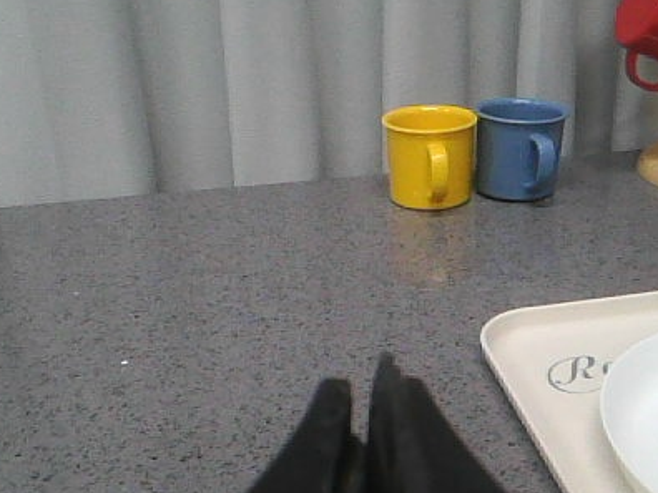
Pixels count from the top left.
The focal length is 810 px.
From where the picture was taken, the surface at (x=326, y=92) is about 717 millimetres away.
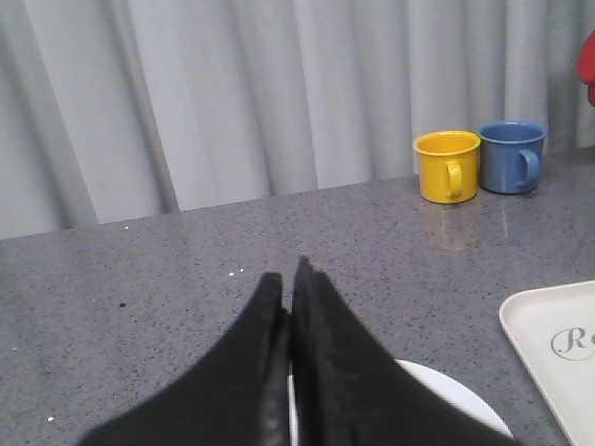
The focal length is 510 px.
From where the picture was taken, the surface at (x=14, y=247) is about 710 millimetres away.
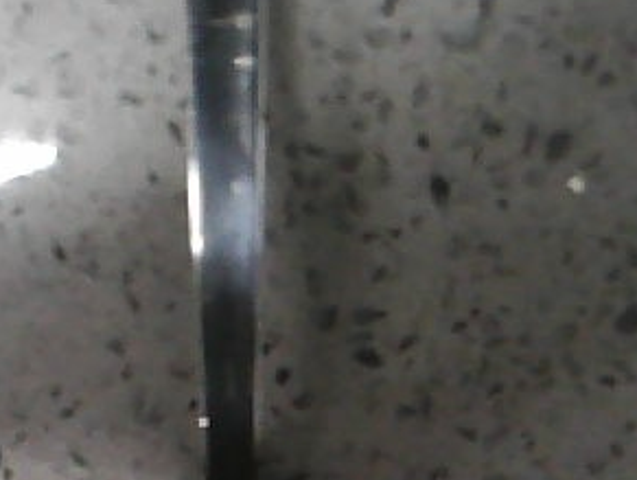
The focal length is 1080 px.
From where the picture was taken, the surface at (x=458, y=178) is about 117 millimetres away.
